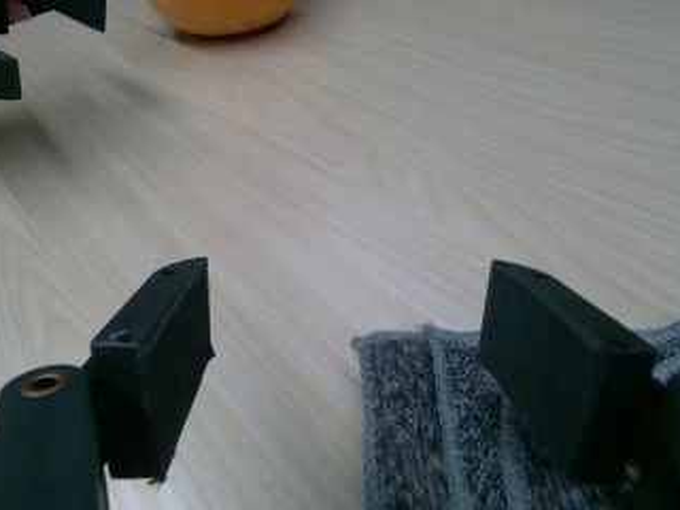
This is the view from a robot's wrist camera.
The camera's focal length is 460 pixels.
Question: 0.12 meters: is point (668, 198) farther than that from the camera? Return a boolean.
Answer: true

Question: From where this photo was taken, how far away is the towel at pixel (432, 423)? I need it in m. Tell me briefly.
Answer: In camera coordinates, the towel at pixel (432, 423) has a depth of 0.142 meters.

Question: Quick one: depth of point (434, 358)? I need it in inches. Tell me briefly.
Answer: The distance between the lens and point (434, 358) is 5.9 inches.

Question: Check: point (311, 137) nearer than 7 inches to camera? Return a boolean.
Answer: false

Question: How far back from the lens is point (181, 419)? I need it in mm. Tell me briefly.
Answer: The camera sees point (181, 419) at a depth of 79 millimeters.

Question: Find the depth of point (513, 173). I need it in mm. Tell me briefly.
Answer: From where the picture was taken, point (513, 173) is about 243 millimeters away.

